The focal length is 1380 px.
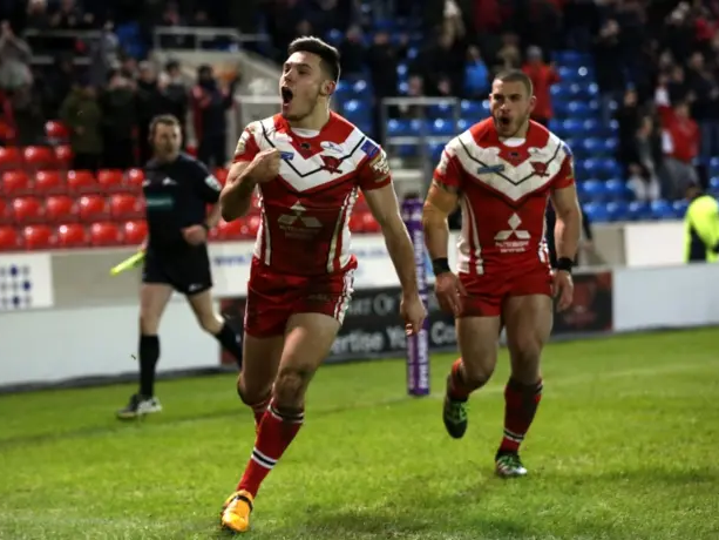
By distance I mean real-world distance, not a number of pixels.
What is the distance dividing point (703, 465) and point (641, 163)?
711 inches

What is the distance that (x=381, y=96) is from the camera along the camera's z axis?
76.4 feet

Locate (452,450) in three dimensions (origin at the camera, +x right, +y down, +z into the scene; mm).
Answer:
(621, 1207, 9220)

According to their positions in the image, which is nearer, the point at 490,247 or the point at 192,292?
the point at 490,247

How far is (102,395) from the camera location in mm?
13512

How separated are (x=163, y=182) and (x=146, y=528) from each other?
17.4ft

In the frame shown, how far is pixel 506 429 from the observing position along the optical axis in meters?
8.24

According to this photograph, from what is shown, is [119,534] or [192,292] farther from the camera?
[192,292]

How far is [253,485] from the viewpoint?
6.73 meters

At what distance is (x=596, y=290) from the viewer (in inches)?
729

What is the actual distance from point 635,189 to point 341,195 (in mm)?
19308

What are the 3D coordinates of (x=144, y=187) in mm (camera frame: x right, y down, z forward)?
(-1812, -698, 11607)

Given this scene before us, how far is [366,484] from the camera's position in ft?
26.1

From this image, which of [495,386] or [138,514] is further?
[495,386]

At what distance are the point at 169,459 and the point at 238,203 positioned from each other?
3196 mm

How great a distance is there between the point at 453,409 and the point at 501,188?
1.50 meters

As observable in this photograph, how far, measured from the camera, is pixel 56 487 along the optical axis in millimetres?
8170

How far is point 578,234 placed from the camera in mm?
8330

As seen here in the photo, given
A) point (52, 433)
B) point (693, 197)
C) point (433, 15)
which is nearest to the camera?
point (52, 433)

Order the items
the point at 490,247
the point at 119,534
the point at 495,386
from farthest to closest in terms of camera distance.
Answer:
the point at 495,386 → the point at 490,247 → the point at 119,534

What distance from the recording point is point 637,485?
760cm

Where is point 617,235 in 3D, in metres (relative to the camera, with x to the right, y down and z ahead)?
(4.39, -0.59, 23.38)

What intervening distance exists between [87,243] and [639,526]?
13.3 metres
